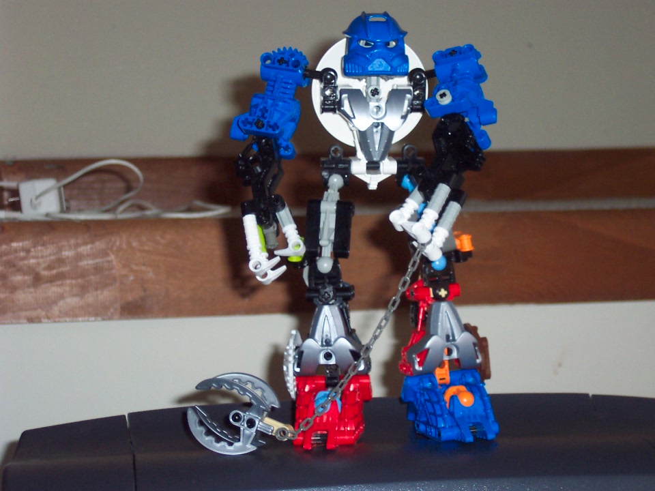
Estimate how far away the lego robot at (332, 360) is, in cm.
83.2
